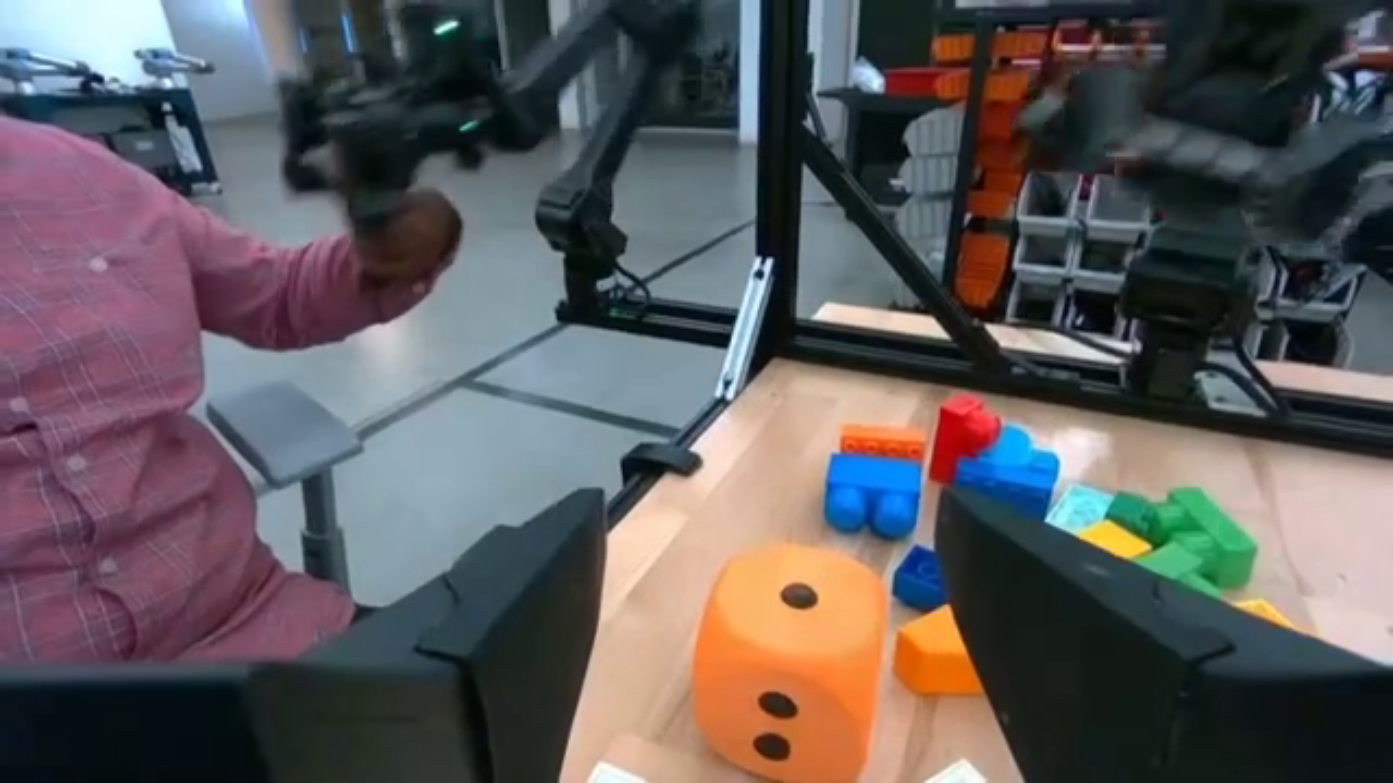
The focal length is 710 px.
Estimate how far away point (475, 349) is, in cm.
285.5
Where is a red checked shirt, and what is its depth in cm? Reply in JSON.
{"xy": [142, 575], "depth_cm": 46.7}
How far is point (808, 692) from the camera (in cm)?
28.9
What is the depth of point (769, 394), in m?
0.672
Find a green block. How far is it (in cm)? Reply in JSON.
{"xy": [1226, 573], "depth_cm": 41.0}
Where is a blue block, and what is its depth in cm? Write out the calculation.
Position in the image: (873, 481)
Edge pixels: (825, 490), (920, 502)
Size in pixels = sqrt((920 - 825)^2 + (502 - 490)^2) = 96 px
True size: about 6.3 cm
Depth = focal length * true size / size in pixels = 710 * 6.3 / 96 = 46.6 cm
